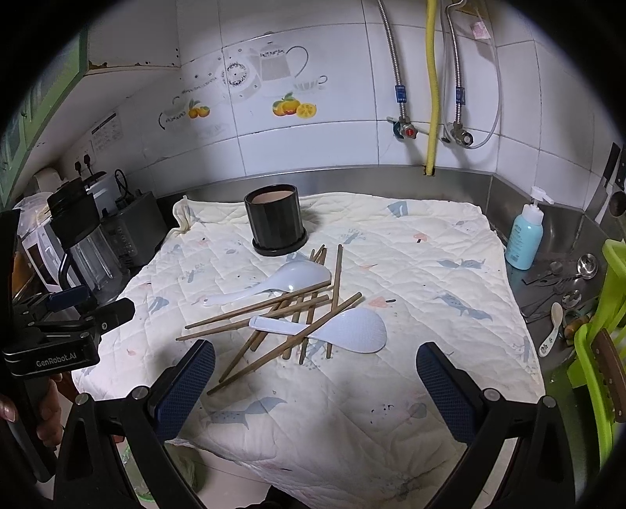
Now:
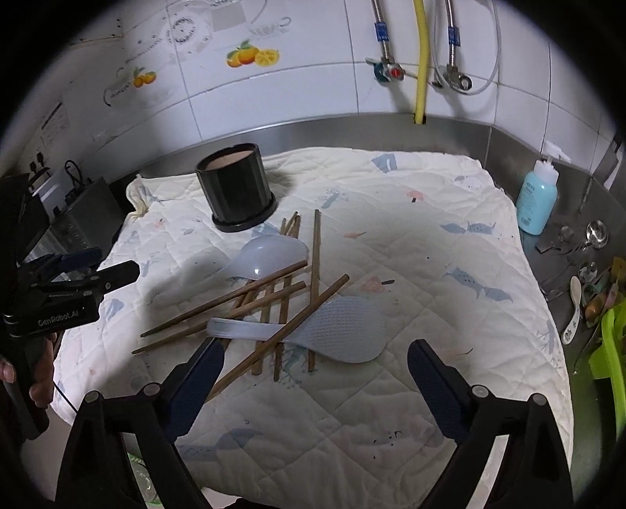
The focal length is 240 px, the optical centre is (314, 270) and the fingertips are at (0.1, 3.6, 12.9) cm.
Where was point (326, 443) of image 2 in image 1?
[335, 411]
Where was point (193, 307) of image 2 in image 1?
[235, 308]
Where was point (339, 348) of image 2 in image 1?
[350, 343]
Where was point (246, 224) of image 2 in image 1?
[281, 251]
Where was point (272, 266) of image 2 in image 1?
[303, 283]
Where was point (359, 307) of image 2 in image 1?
[367, 316]
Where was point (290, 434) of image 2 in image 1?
[307, 403]
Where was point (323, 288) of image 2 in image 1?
[341, 301]
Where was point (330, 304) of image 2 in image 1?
[345, 312]
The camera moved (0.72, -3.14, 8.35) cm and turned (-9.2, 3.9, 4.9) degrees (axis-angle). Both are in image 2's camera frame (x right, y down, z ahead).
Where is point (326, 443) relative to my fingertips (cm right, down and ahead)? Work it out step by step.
In image 1: (335, 411)
Lens distortion: too large to triangulate
Depth ≈ 15.5 cm
Right of the camera ≈ 1.0 cm
Down from the camera ≈ 13.9 cm
From the fingertips = (right, down, depth) - fingertips = (1.0, 13.9, 15.5) - (0.1, 3.6, 12.9) = (0.9, 10.3, 2.6) cm
If I closed now, would that point be between the fingertips? no
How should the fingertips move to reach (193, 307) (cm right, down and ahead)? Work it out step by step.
In image 1: (235, 308)
Lens distortion: large, but it mostly cancels out here
With the camera's turn undone = (235, 308) rotated by (9.2, -3.9, -4.9) degrees = (220, 277)
Shift in y = 277 - 307 = -30 px
Pixels from centre = 277 - 270 = 7 px
Depth = (focal length * move down - pixels from centre * move ahead) / shift = (240 * (-3.14) - 7 * 8.35) / (-30) = (-753.6 - 58.45) / (-30) = -812.05 / (-30) = 27.1 cm
Right of the camera ≈ -15.1 cm
Down from the camera ≈ 4.7 cm
From the fingertips = (right, down, depth) - fingertips = (-15.1, 4.7, 27.1) - (0.1, 3.6, 12.9) = (-15.2, 1.1, 14.2) cm
If I closed now, would that point be between the fingertips? no
